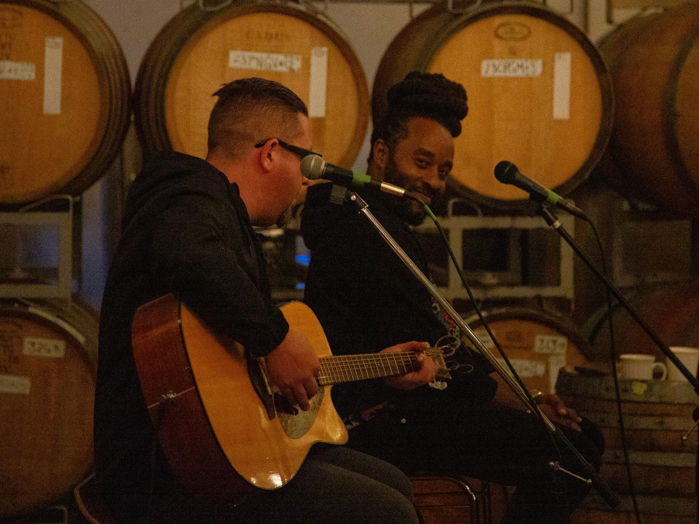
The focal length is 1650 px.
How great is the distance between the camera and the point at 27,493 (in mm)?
5992

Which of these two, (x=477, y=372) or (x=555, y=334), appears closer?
(x=477, y=372)

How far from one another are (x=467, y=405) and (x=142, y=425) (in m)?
1.77

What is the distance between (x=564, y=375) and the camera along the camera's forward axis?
5.63 m

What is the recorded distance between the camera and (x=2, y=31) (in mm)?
5863

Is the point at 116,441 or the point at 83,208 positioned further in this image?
the point at 83,208

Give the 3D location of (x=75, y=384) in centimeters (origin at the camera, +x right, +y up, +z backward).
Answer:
(-101, -45, -609)

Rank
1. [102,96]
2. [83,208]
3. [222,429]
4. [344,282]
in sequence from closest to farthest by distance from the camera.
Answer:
[222,429] < [344,282] < [102,96] < [83,208]

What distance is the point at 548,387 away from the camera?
6612mm

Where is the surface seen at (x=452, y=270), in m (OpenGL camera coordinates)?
(0.40, -0.03, -6.36)

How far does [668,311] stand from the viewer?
23.3ft

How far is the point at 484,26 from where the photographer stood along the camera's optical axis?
6.38m

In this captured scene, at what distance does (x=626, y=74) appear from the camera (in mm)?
7301

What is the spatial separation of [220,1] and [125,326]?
125 inches

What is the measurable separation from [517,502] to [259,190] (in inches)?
53.4

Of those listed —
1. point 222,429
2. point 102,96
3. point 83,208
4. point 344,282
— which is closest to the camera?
point 222,429

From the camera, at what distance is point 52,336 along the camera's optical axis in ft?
20.0

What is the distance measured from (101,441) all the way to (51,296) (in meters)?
2.70

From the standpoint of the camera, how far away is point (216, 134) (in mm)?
4018

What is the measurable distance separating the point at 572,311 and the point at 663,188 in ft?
3.73

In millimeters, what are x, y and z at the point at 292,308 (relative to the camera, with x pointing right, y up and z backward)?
(-145, -120, -4224)

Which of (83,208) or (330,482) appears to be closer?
(330,482)

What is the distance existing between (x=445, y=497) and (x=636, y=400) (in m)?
0.73
